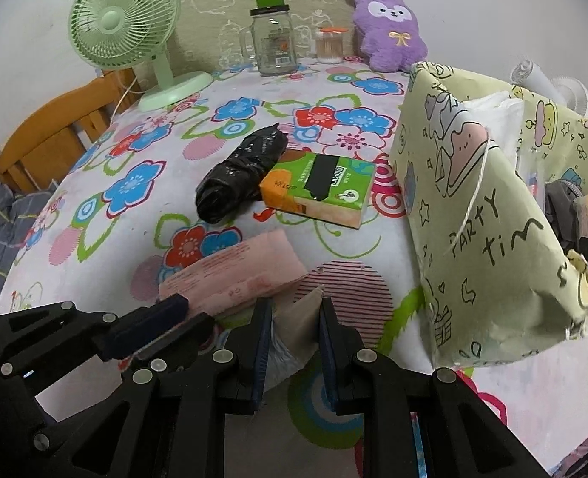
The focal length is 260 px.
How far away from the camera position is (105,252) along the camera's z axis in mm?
191

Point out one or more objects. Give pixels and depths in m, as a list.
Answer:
- beige packet (301, 323): 0.113 m

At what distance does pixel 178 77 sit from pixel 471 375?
0.682 meters

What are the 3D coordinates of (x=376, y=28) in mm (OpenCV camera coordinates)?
(156, -396, 356)

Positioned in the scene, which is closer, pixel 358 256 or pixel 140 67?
pixel 358 256

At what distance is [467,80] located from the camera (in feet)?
0.384

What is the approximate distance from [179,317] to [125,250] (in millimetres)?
103

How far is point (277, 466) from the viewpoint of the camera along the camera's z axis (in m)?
0.091

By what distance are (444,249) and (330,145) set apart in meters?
0.173

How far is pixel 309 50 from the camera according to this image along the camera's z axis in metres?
0.491

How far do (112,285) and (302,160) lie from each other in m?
0.178

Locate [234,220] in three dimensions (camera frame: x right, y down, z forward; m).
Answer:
(-0.044, -0.014, 0.192)

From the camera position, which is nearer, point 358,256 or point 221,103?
point 358,256

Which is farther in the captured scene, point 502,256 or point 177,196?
point 177,196

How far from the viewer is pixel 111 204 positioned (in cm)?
23.4

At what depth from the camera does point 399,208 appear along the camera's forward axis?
182 mm

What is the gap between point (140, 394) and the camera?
0.056 meters

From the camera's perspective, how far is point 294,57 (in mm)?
397
